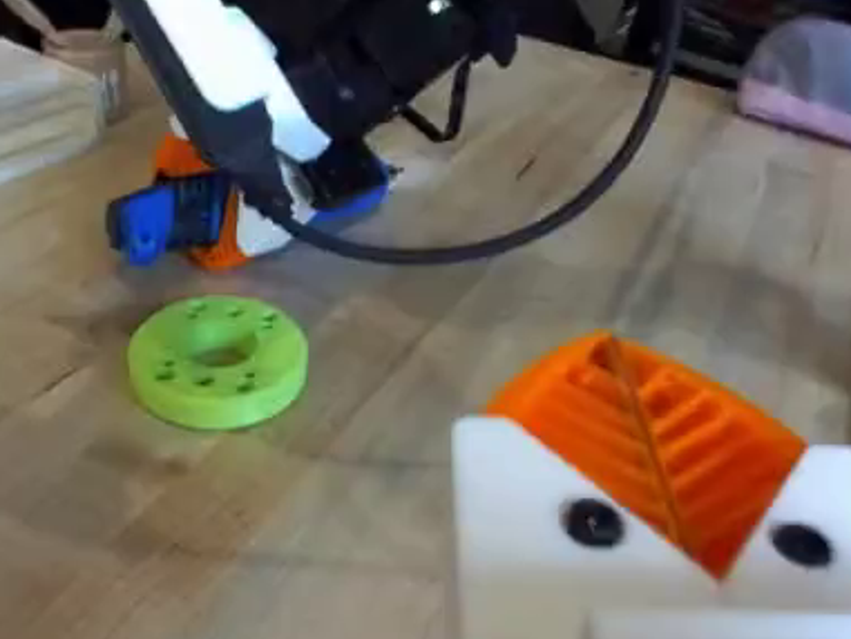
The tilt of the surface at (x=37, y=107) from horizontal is 73 deg.
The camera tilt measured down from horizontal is 36 deg.
